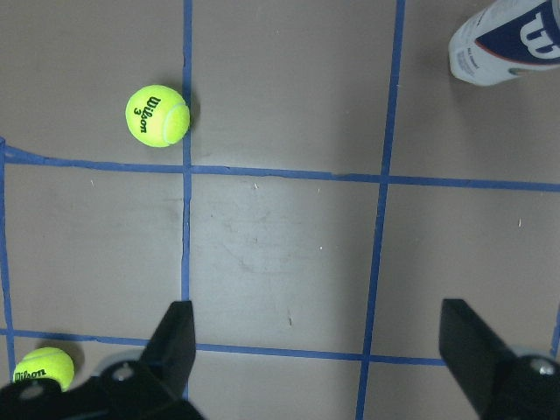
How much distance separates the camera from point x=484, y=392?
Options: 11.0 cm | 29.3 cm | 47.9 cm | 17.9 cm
11.0 cm
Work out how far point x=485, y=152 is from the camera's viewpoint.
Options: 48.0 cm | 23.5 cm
48.0 cm
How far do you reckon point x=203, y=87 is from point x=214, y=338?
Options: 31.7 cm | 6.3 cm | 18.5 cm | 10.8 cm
31.7 cm
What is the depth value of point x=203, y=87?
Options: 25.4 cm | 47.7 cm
47.7 cm
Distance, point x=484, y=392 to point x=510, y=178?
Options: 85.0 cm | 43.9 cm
43.9 cm
